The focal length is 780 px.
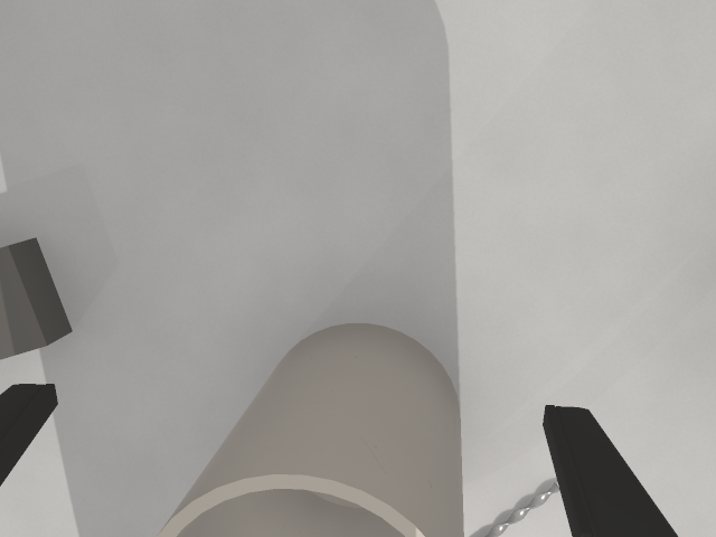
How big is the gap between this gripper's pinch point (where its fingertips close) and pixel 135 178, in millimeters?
145

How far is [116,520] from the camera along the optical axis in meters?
0.28

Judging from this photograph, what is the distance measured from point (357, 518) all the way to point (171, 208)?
0.12 m

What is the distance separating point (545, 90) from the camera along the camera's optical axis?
23.8cm

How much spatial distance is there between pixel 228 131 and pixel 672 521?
0.20 m

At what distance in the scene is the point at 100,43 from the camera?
0.25 metres

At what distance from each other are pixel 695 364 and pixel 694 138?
2.83 inches

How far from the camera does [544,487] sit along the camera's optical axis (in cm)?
26.2

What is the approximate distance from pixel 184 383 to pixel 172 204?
62mm

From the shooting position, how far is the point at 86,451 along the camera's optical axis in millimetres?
280

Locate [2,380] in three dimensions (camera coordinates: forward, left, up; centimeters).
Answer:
(27.9, 12.6, -4.0)

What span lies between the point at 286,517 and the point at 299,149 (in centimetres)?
11.7

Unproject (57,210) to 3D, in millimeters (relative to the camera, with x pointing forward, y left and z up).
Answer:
(264, 101, 19)

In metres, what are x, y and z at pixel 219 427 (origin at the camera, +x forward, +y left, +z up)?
(0.272, 0.048, -0.056)

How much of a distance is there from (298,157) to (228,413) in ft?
0.30

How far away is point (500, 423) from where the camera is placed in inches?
10.23

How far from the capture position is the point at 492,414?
0.26 m

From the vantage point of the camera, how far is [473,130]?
24.3 cm

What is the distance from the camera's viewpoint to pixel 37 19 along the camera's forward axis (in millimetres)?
252
